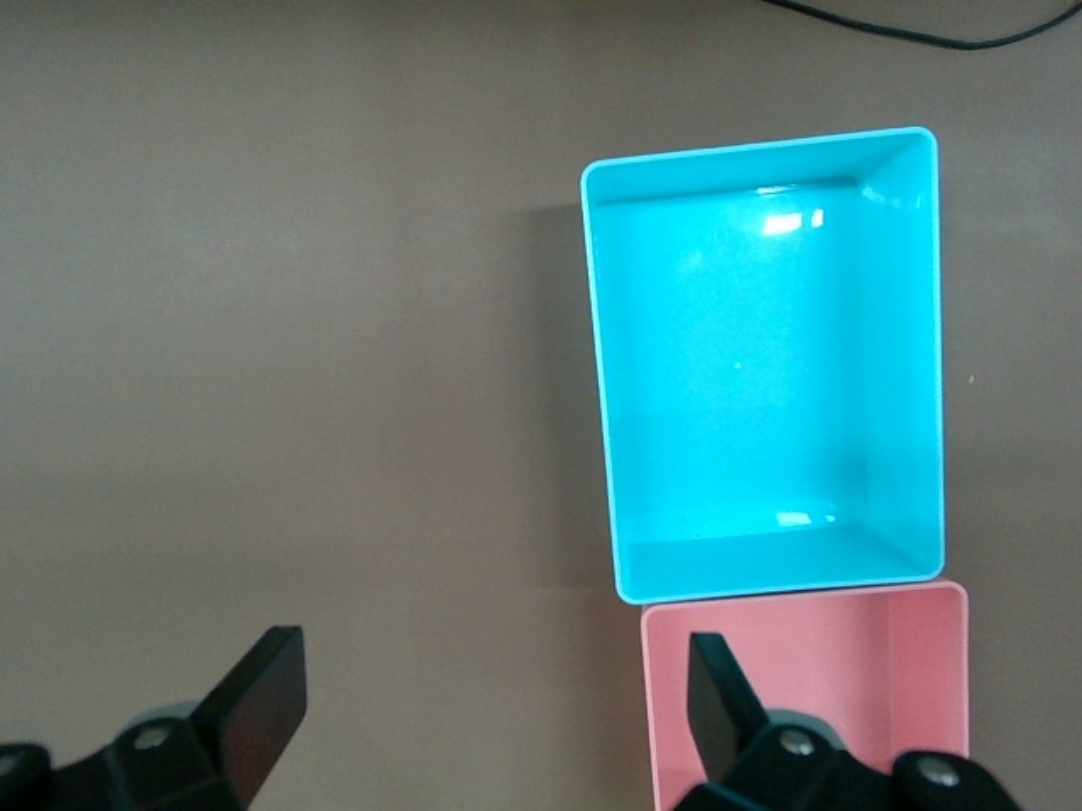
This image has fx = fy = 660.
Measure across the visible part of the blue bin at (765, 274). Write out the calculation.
Real span ≈ 31.7 cm
Opposite edges: (756, 144), (794, 588)
Span in pixels = sqrt((794 - 756)^2 + (588 - 144)^2) = 446 px
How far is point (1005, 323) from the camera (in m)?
0.538
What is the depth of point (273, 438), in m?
0.577
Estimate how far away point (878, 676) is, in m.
0.584
